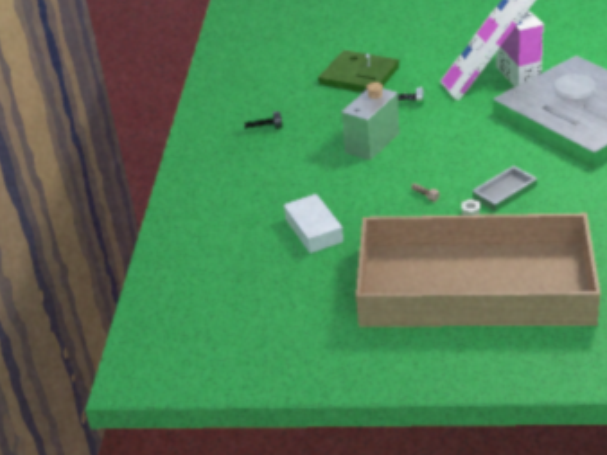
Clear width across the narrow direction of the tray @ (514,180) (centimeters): 3.0
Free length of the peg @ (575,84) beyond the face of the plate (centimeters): 0.7
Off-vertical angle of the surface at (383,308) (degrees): 0
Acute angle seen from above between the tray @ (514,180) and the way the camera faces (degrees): 56
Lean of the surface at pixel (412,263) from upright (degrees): 90
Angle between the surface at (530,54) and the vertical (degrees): 0
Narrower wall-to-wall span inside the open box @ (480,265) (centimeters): 12.1
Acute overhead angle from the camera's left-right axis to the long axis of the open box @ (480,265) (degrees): 5
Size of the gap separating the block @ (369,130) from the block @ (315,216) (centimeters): 11.1
